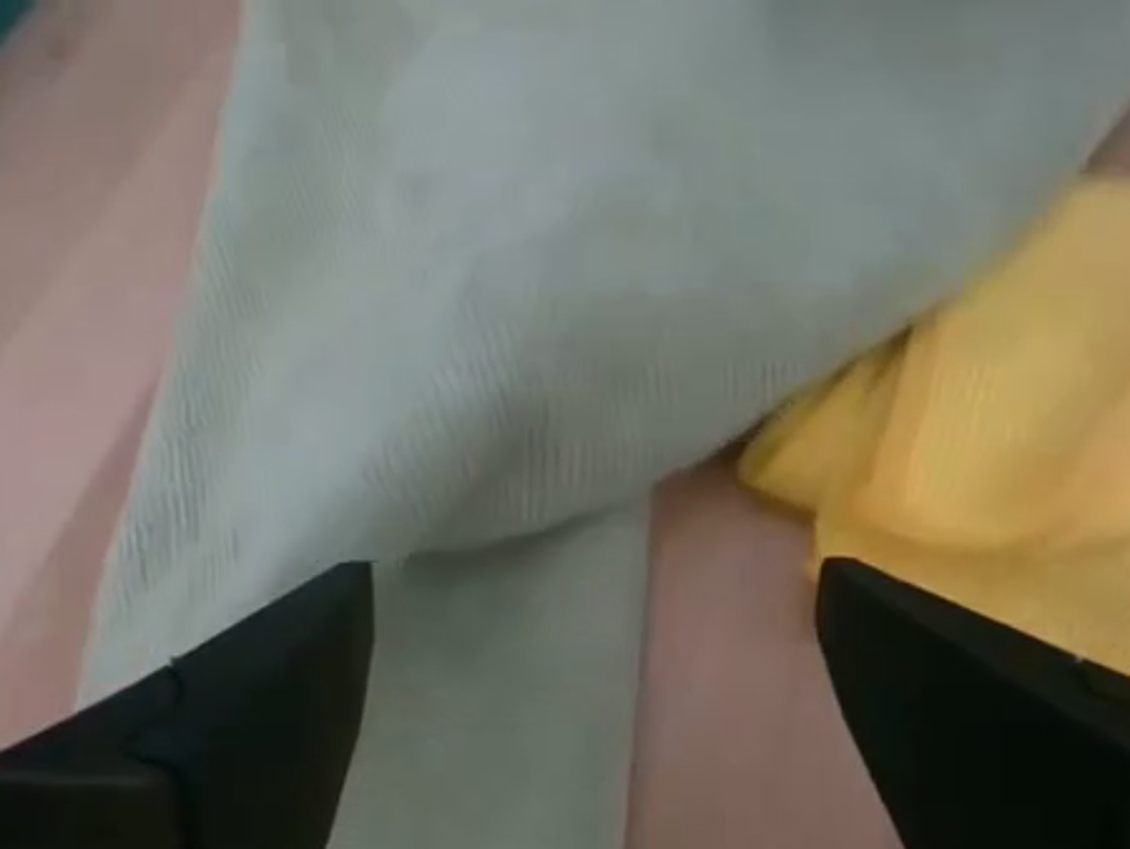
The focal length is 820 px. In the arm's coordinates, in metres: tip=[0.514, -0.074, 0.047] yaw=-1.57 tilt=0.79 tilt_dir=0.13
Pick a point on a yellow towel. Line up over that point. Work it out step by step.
Yellow towel: at (1058, 455)
Spot straight below the gripper: (613, 660)
Gap right in the picture ≈ 0.077 m
Gap up in the picture ≈ 0.028 m
Picture right, in the arm's axes = (cos(yaw), sin(yaw)) = (cos(-1.57), sin(-1.57)) = (0.001, -1.000)
Picture up, in the arm's axes = (-sin(yaw), cos(yaw)) = (1.000, 0.001)
Move = gap right × picture right + gap up × picture up = 0.077 × (0.001, -1.000) + 0.028 × (1.000, 0.001) = (0.028, -0.077) m
Target = tip + move = (0.514, -0.074) + (0.028, -0.077) = (0.542, -0.151) m
Length of the move = √(0.028² + (-0.077)²) = 0.082 m
Lined up already (within 0.02 m)? 0.082 ≥ 0.02, so no
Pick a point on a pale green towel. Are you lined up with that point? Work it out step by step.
Pale green towel: at (583, 212)
Spot straight below the gripper: (613, 660)
Gap right in the picture ≈ 0.000 m
Gap up in the picture ≈ 0.069 m
Picture right, in the arm's axes = (cos(yaw), sin(yaw)) = (cos(-1.57), sin(-1.57)) = (0.001, -1.000)
Picture up, in the arm's axes = (-sin(yaw), cos(yaw)) = (1.000, 0.001)
Move = gap right × picture right + gap up × picture up = 0.000 × (0.001, -1.000) + 0.069 × (1.000, 0.001) = (0.069, 0.000) m
Target = tip + move = (0.514, -0.074) + (0.069, 0.000) = (0.583, -0.074) m
Length of the move = √(0.069² + 0.000²) = 0.069 m
Lined up (within 0.02 m)? 0.069 ≥ 0.02, so no
